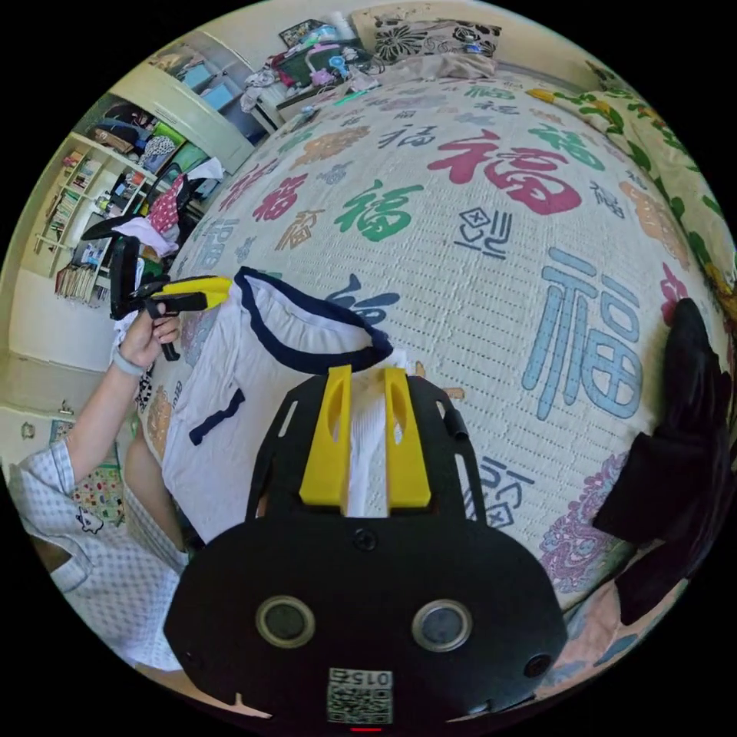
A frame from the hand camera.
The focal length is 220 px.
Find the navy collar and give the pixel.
308,338
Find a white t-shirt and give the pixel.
231,383
